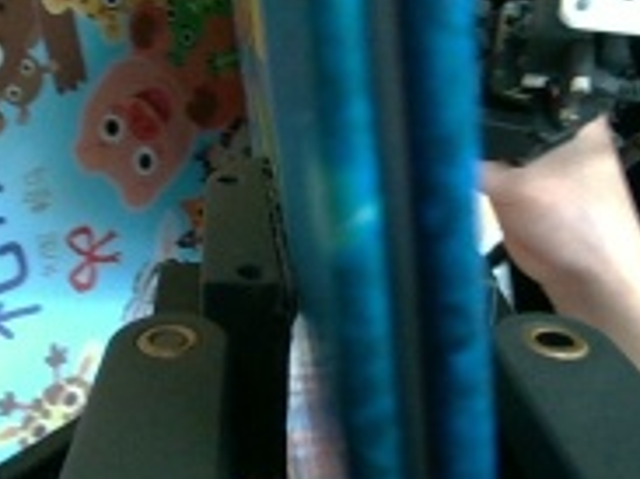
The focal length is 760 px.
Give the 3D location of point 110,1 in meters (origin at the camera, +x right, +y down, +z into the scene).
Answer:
(-0.072, -0.081, 0.251)

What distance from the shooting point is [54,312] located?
0.253m

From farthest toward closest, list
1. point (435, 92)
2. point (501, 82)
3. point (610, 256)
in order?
point (610, 256) → point (501, 82) → point (435, 92)

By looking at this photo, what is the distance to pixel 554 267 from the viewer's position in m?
0.377

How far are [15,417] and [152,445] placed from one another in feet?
0.688

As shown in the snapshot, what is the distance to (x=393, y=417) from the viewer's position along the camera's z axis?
6.4cm

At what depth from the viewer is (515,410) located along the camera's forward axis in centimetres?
7.2

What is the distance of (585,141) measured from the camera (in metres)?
0.349

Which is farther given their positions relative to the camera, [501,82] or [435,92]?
[501,82]

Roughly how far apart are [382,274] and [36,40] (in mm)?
207

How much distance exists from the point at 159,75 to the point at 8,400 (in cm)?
12.5

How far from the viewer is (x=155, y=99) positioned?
0.892 ft

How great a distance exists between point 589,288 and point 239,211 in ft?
1.019

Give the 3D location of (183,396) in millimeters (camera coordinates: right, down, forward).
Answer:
(-13, 14, 69)

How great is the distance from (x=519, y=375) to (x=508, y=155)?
10.06 inches

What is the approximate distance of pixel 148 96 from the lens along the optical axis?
0.269 metres

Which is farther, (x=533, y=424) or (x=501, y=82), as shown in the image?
(x=501, y=82)

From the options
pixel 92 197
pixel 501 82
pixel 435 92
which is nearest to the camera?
pixel 435 92

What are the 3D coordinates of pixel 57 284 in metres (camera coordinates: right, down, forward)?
(-0.090, 0.016, 0.252)

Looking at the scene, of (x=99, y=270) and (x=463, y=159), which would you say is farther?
(x=99, y=270)

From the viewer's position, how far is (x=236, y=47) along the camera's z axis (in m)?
0.297

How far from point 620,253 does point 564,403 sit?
324 millimetres

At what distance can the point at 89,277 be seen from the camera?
0.859ft
